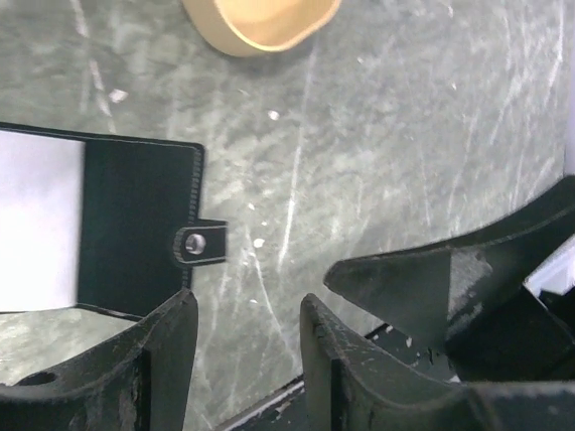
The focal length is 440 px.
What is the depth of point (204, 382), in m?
0.331
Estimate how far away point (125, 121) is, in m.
0.259
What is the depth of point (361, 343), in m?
0.096
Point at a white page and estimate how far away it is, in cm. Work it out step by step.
Location: (19, 170)
Edge pixels: (16, 310), (19, 133)
Span in pixels = √((19 − 16)² + (310 − 133)²) = 177 px
Physical span ≈ 9.8 cm
Distance = focal length × physical span / span in pixels = 440 × 9.8 / 177 = 24.4 cm
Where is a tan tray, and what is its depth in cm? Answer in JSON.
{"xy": [277, 30], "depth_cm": 28.4}
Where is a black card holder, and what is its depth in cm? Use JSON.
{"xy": [146, 237], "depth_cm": 24.9}
